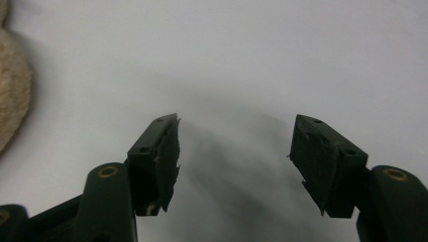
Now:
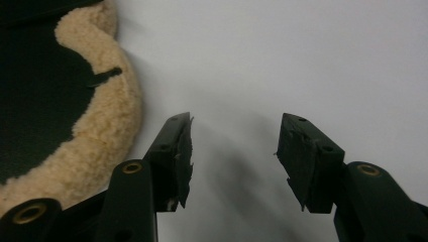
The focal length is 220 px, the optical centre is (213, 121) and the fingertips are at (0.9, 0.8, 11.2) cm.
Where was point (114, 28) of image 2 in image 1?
[4, 10]
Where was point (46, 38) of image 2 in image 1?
out of view
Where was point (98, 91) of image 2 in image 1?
out of view
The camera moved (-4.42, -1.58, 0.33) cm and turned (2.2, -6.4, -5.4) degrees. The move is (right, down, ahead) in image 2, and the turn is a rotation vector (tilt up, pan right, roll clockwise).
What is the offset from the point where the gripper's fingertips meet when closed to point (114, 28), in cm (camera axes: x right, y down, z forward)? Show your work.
In image 1: (4, 10)
Lens distortion: small
Corrected for the turn = (4, 10) rotated by (-2.2, 6.4, 5.4) degrees = (59, 14)
Disparity in x = 59 - 114 = -55 px
Pixels from centre = 59 - 213 = -154 px
Depth = (focal length * move right - pixels from centre * move ahead) / disparity = (220 * (-4.42) - (-154) * 0.33) / (-55) = (-972.4 - (-50.82)) / (-55) = -921.58 / (-55) = 16.8 cm
Right of the camera = (x - centre x) * depth / focal length = (114 - 213) * 16.8 / 220 = -7.6 cm
Down from the camera = (y - centre y) * depth / focal length = (28 - 121) * 16.8 / 220 = -7.1 cm
Offset = (right, down, depth) - fingertips = (-7.6, -7.1, 16.8) - (0.9, 0.8, 11.2) = (-8.5, -7.9, 5.6) cm
Is that point where the fingertips would close? no
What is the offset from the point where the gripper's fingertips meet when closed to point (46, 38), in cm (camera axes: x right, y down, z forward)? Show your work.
In image 1: out of view, so can't triangulate
Depth by eye ≈ 14.5 cm
Right of the camera = (x - centre x) * depth / focal length = (46 - 213) * 14.5 / 220 = -11.0 cm
Down from the camera = (y - centre y) * depth / focal length = (38 - 121) * 14.5 / 220 = -5.5 cm
Offset = (right, down, depth) - fingertips = (-11.0, -5.5, 14.5) - (0.9, 0.8, 11.2) = (-11.9, -6.3, 3.3) cm
Is that point where the fingertips would close? no
